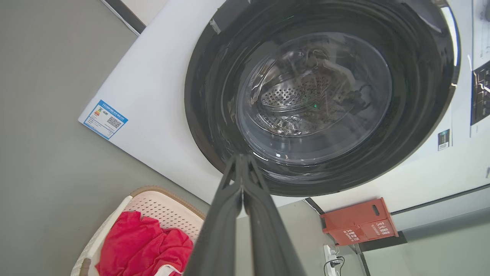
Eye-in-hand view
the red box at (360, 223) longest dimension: 401 millimetres
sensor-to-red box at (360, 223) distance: 1186 millimetres
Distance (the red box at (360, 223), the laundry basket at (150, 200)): 1302 millimetres
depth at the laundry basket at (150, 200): 435 millimetres
